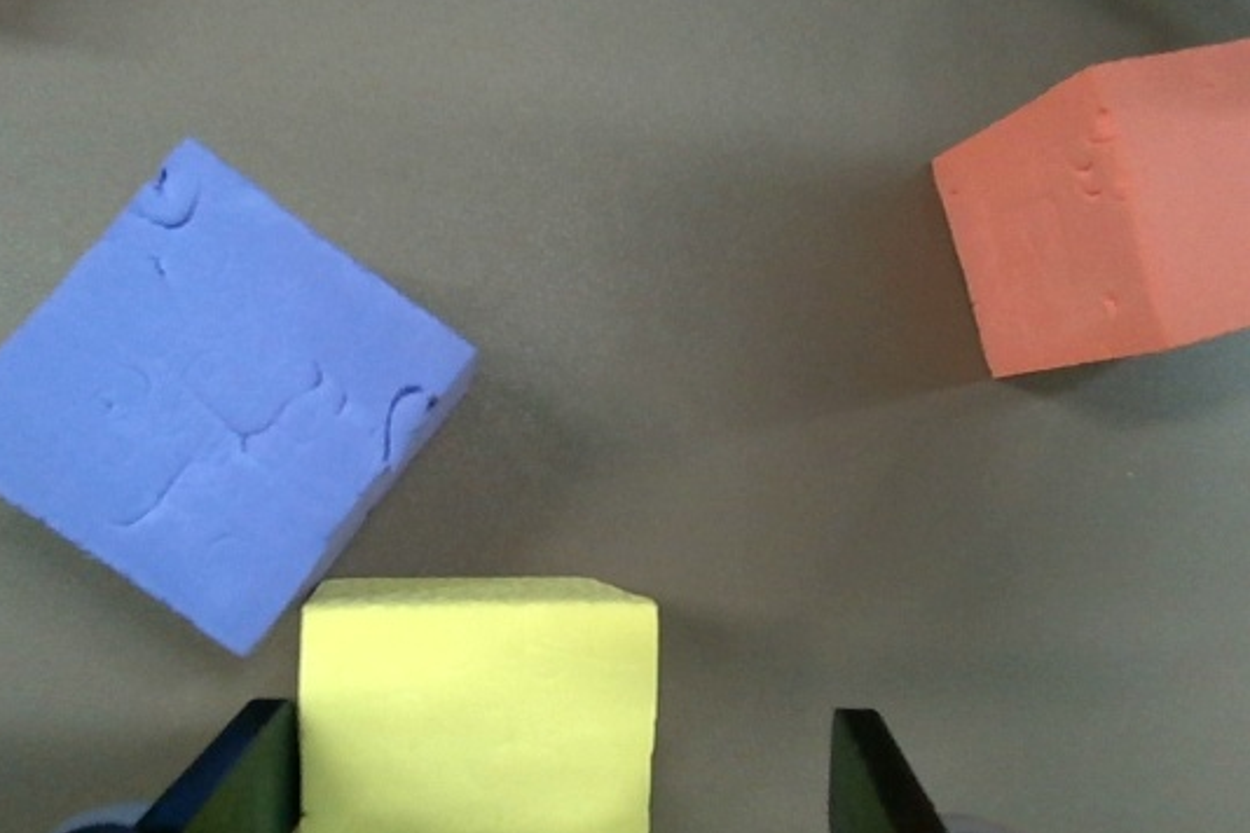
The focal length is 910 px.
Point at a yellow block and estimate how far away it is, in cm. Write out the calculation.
Location: (478, 714)
Edges: (303, 768), (650, 774)
Size in pixels = √((650 - 303)² + (774 - 768)²) = 347 px
Physical size ≈ 5.5 cm
Distance from the camera = focal length × physical size / size in pixels = 910 × 5.5 / 347 = 14.4 cm
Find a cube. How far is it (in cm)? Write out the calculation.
Location: (1159, 207)
Edges: (1109, 64), (1184, 343)
Size in pixels = √((1184 - 1109)² + (343 - 64)²) = 289 px
Physical size ≈ 6.0 cm
Distance from the camera = focal length × physical size / size in pixels = 910 × 6.0 / 289 = 18.9 cm
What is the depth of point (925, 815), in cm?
11.8
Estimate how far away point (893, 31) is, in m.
0.246
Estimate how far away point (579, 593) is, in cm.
17.3
